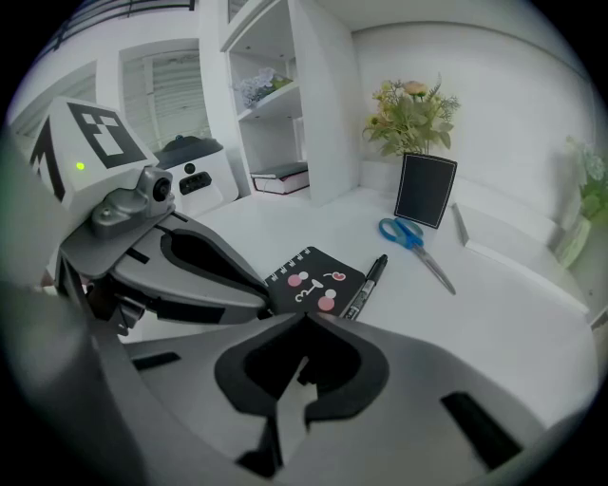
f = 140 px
Work out which of the surface at (420, 221) and the surface at (206, 216) is closer to the camera.
(A) the surface at (206, 216)
(B) the surface at (420, 221)
Answer: B
What depth would a depth sensor at the camera report for the surface at (244, 206)?
(A) 79.7 centimeters
(B) 170.1 centimeters
(C) 17.5 centimeters
(D) 37.4 centimeters
Answer: D
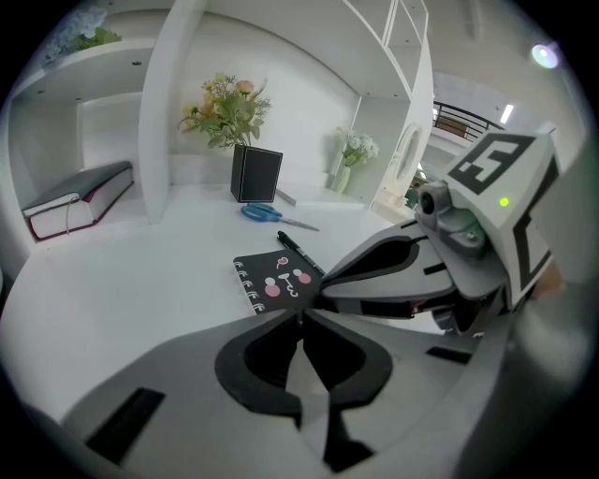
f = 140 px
Work out which of the surface at (201, 242) and the surface at (296, 150) is closer to the camera.
(A) the surface at (201, 242)
(B) the surface at (296, 150)
Answer: A
What depth would a depth sensor at the camera report for the surface at (357, 137)?
(A) 5.8 centimeters
(B) 22.7 centimeters
(C) 11.5 centimeters
(D) 44.6 centimeters
Answer: D
